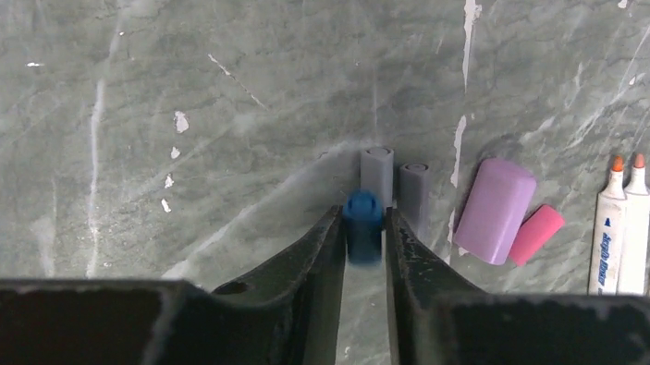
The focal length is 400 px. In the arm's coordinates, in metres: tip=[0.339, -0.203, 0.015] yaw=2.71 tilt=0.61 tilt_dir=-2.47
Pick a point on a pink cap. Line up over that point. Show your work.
Pink cap: at (543, 224)
Spot straight below the gripper: (366, 215)
Gap right in the image ≈ 0.085 m
Gap up in the image ≈ -0.018 m
Image right, in the arm's axes = (cos(yaw), sin(yaw)) = (cos(2.71), sin(2.71)) = (-0.908, 0.418)
Image up, in the arm's axes = (-sin(yaw), cos(yaw)) = (-0.418, -0.908)
Move = gap right × image right + gap up × image up = 0.085 × (-0.908, 0.418) + (-0.018) × (-0.418, -0.908) = (-0.070, 0.052) m
Target = tip + move = (0.339, -0.203) + (-0.070, 0.052) = (0.269, -0.151) m
Distance to move = √((-0.070)² + 0.052²) = 0.087 m
Lined up before the move (within 0.02 m)? 0.087 ≥ 0.02, so no
